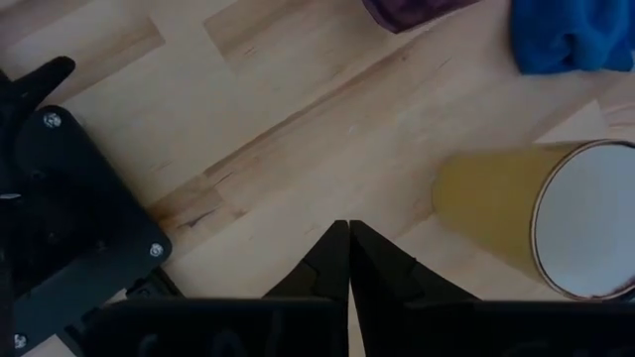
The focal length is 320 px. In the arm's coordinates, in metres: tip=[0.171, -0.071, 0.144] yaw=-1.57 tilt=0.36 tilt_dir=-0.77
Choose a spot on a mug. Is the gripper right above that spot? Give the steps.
Mug: at (541, 223)
Where the gripper would land: (283, 188)
Error right in the picture ≈ 0.123 m
Error up in the picture ≈ -0.010 m
Picture right, in the arm's axes = (cos(yaw), sin(yaw)) = (cos(-1.57), sin(-1.57)) = (0.001, -1.000)
Picture up, in the arm's axes = (-sin(yaw), cos(yaw)) = (1.000, 0.001)
Move = error right · picture right + error up · picture up = 0.123 · (0.001, -1.000) + (-0.010) · (1.000, 0.001) = (-0.010, -0.123) m
Target = tip + move = (0.171, -0.071) + (-0.010, -0.123) = (0.161, -0.194) m
Distance to move = √((-0.010)² + (-0.123)²) = 0.123 m
Lined up (within 0.02 m)? 0.123 ≥ 0.02, so no
